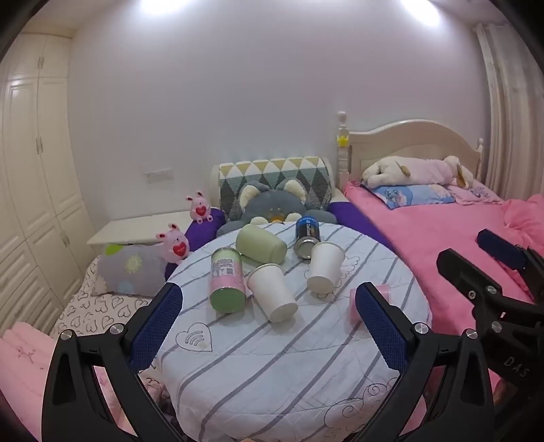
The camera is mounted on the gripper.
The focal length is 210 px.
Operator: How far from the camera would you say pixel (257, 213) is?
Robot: 41.8 inches
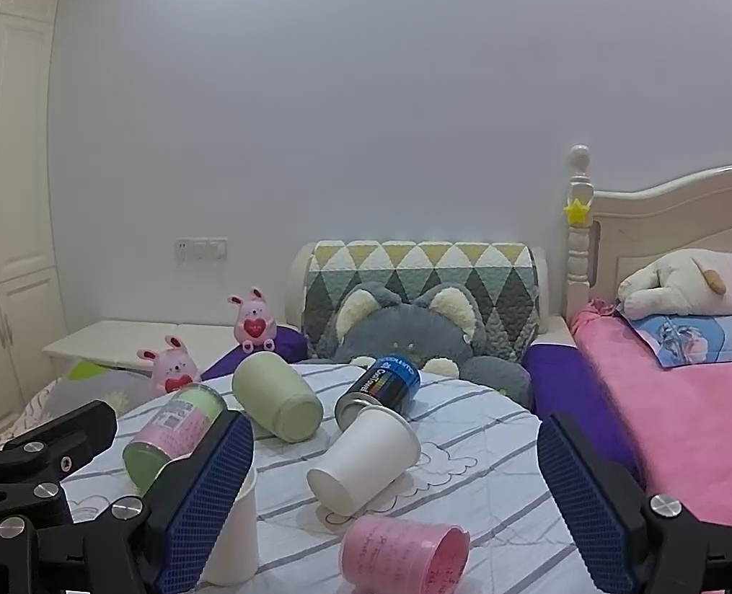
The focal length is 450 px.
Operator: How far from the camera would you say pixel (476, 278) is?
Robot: 45.7 inches
